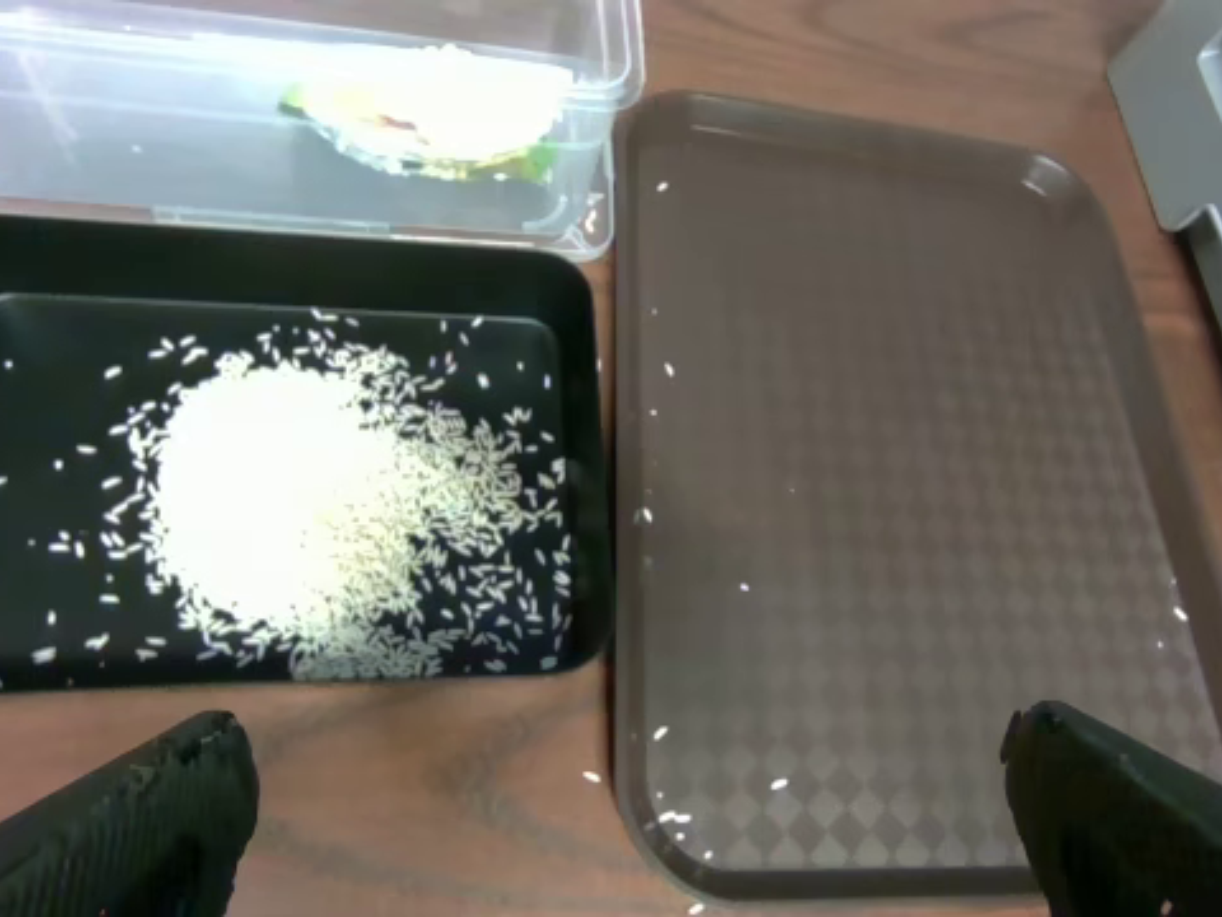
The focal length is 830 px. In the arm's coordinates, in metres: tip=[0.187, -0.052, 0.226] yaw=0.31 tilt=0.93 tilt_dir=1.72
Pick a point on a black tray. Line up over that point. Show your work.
Black tray: at (49, 294)
Going straight down, the gripper lands at: (480, 829)
Gap right in the image ~ -0.202 m
Gap up in the image ~ 0.206 m
Image right, in the arm's axes = (cos(yaw), sin(yaw)) = (cos(0.31), sin(0.31)) = (0.952, 0.305)
Image up, in the arm's axes = (-sin(yaw), cos(yaw)) = (-0.305, 0.952)
Move = gap right * image right + gap up * image up = -0.202 * (0.952, 0.305) + 0.206 * (-0.305, 0.952) = (-0.255, 0.135) m
Goal = tip + move = (0.187, -0.052) + (-0.255, 0.135) = (-0.068, 0.083) m
Length of the move = sqrt((-0.255)**2 + 0.135**2) = 0.289 m
Lined up before moving (within 0.02 m)? 0.289 >= 0.02, so no
